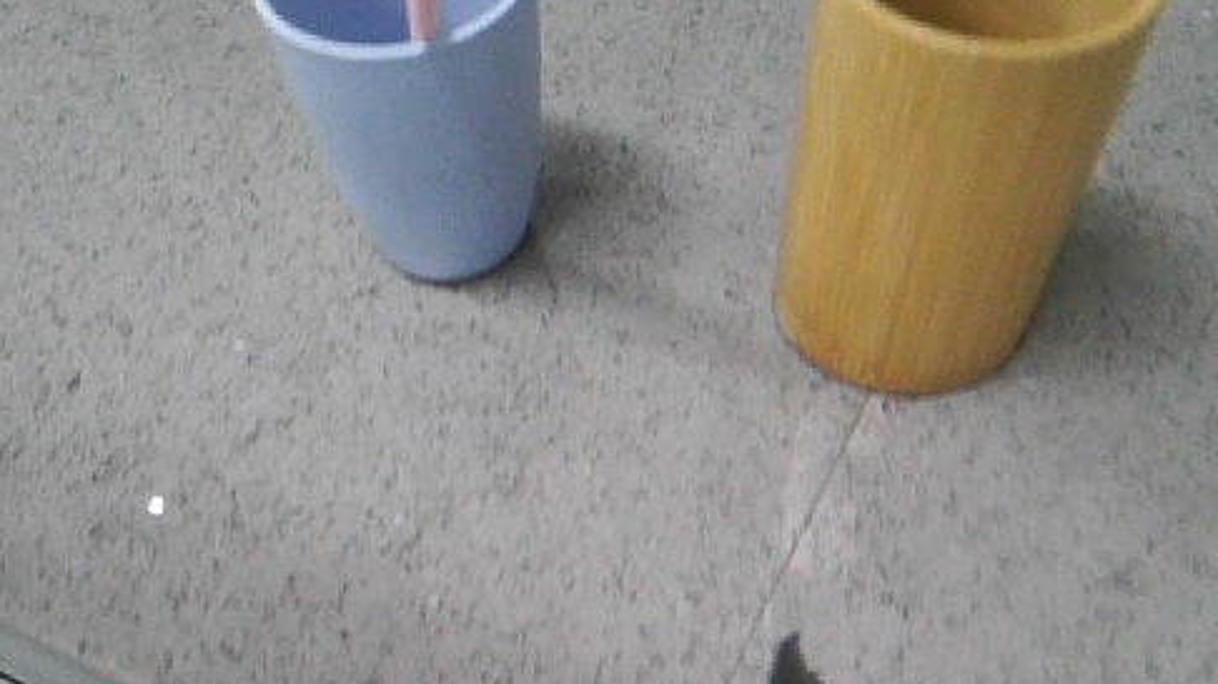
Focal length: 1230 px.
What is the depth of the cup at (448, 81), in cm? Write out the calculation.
True size ≈ 6.9 cm
Opposite edges: (289, 85), (537, 79)
Apparent size = √((537 - 289)² + (85 - 79)²) = 248 px
Distance = focal length · true size / apparent size = 1230 · 6.9 / 248 = 34.2 cm
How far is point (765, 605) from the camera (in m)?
0.342
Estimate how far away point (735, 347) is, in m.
0.394
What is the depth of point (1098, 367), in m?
0.382
